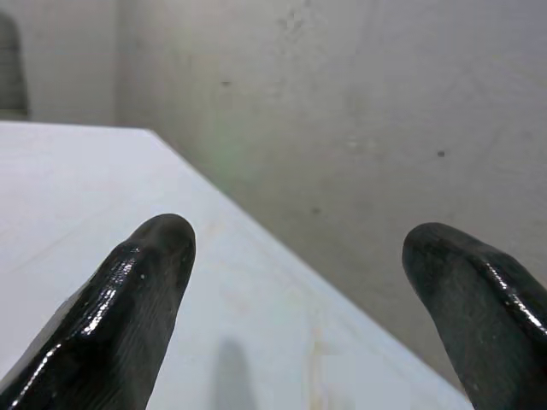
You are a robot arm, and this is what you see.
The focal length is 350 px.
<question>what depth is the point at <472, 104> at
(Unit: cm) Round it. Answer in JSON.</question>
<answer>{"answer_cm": 42}</answer>
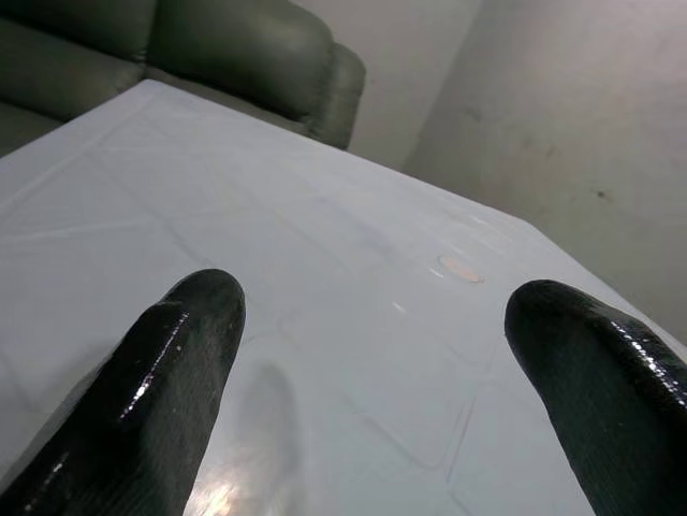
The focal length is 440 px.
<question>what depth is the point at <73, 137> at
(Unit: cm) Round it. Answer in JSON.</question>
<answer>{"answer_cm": 35}</answer>
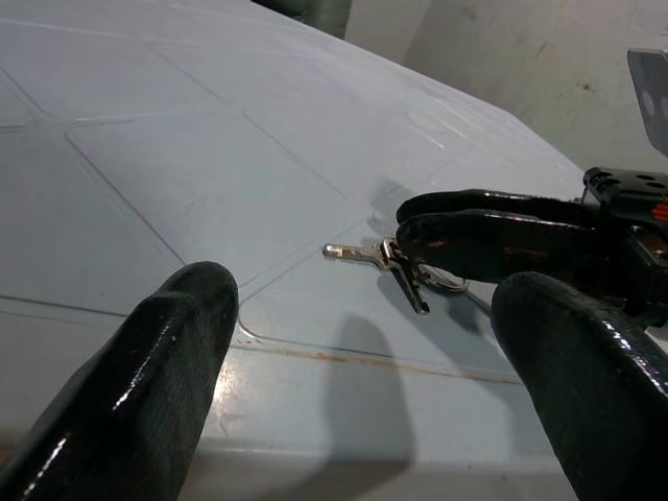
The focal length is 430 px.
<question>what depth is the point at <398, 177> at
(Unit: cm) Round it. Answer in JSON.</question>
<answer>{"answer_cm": 29}</answer>
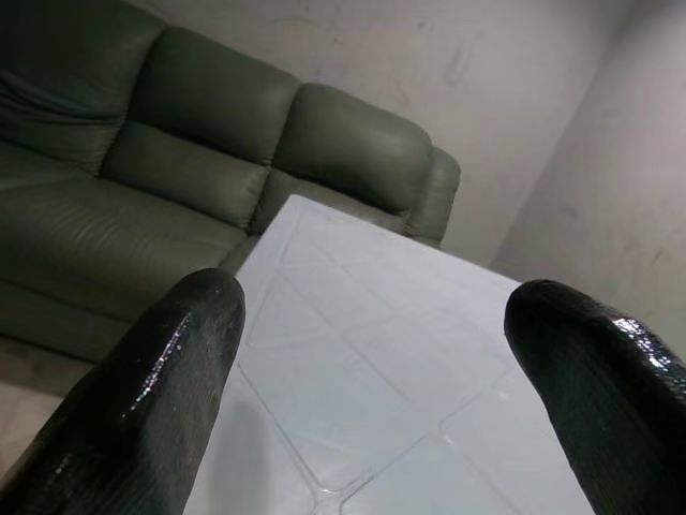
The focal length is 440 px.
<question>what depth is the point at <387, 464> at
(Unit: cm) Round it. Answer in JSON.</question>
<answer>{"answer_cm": 25}</answer>
